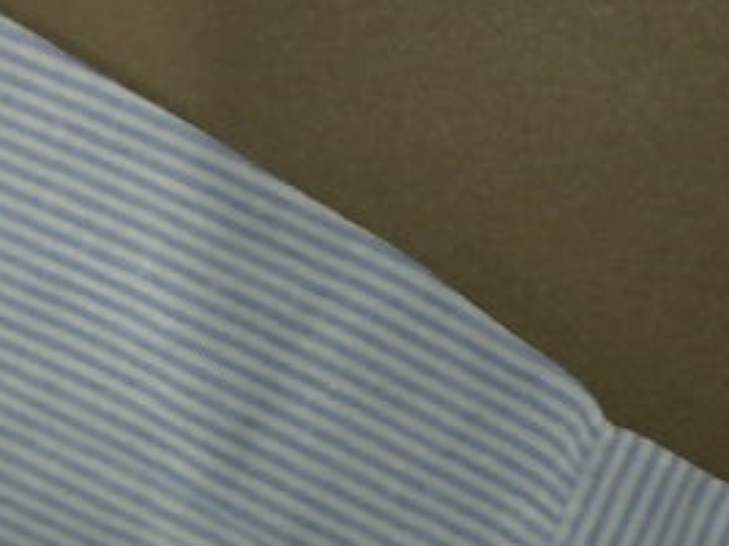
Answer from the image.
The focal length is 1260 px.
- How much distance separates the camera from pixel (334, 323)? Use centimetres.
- 15.9 centimetres.
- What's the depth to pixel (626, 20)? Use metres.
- 0.161 metres.
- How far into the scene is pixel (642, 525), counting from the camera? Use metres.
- 0.147 metres.
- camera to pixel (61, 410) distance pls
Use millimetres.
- 163 millimetres.
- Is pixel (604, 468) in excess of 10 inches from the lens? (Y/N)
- N.
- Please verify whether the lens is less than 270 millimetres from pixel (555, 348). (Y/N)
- Y.
